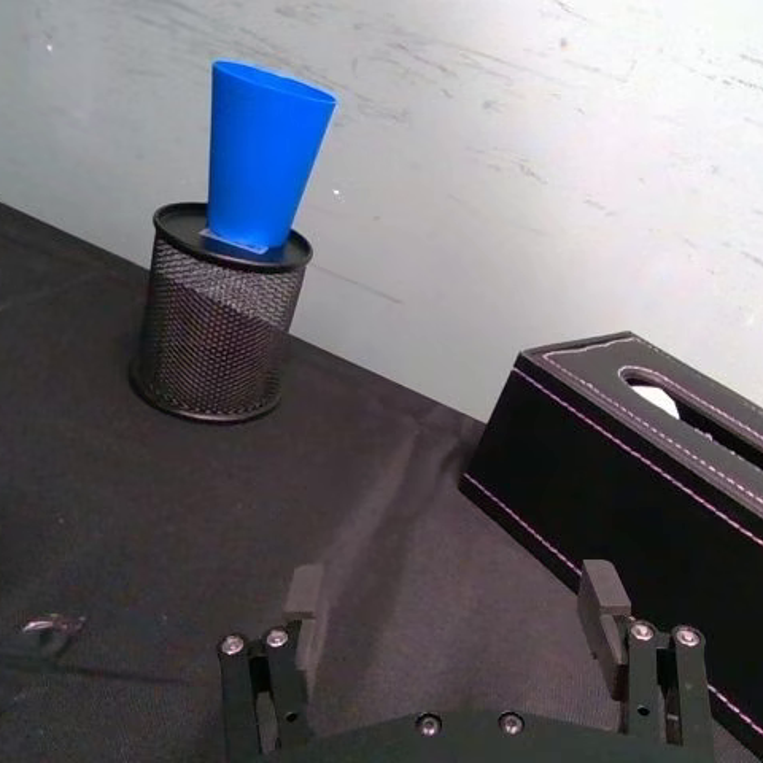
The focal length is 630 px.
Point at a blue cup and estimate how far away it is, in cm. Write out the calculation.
Position in the image: (269, 118)
Edges: (209, 144), (308, 176)
Span in pixels = √((308 - 209)² + (176 - 144)²) = 104 px
Physical span ≈ 5.1 cm
Depth = focal length · physical span / span in pixels = 630 · 5.1 / 104 = 30.9 cm
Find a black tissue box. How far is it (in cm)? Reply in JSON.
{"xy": [743, 533], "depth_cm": 25.9}
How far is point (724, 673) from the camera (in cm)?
27.3
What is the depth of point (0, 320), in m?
0.370
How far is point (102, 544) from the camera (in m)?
0.257
